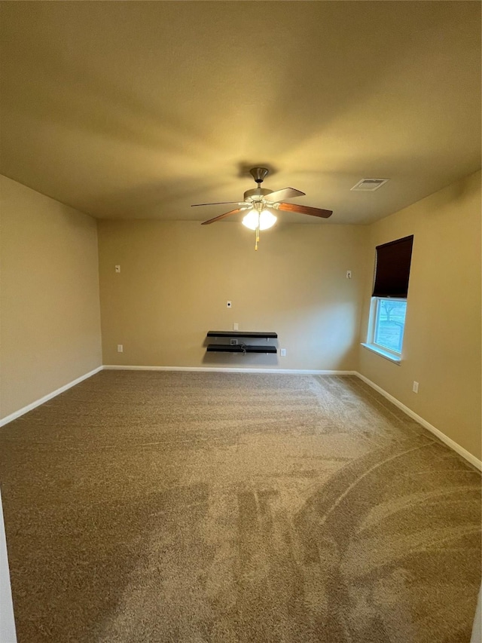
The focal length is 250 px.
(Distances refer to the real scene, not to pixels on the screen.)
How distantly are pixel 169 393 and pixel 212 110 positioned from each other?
2.98 meters

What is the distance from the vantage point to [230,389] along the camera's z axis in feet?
11.6

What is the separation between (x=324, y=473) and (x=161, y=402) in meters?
1.98

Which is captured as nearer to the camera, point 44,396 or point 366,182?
point 366,182

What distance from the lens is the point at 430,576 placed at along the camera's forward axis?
128 centimetres

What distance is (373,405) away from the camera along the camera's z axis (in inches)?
125

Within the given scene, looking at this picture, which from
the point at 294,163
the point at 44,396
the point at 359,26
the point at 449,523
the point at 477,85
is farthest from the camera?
the point at 44,396

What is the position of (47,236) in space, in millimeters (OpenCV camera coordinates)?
(-2307, -1016, 3043)

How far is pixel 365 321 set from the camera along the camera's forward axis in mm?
4094

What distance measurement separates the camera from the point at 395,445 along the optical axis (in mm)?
2359

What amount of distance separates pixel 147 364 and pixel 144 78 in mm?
3747

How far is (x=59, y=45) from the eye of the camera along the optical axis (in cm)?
114

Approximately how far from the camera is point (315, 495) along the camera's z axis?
176 cm

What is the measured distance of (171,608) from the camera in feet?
3.66

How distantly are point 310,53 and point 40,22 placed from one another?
115 cm

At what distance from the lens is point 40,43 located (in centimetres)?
113

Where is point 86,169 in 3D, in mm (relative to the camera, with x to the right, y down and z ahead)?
(-1379, -1356, 2271)

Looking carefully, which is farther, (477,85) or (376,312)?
(376,312)

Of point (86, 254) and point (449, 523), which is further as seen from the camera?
point (86, 254)

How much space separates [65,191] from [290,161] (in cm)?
246

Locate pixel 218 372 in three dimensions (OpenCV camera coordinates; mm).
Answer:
(-382, 840, 4242)

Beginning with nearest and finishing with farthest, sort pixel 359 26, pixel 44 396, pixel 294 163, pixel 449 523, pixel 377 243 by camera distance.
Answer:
pixel 359 26 < pixel 449 523 < pixel 294 163 < pixel 44 396 < pixel 377 243

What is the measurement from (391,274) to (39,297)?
439 cm
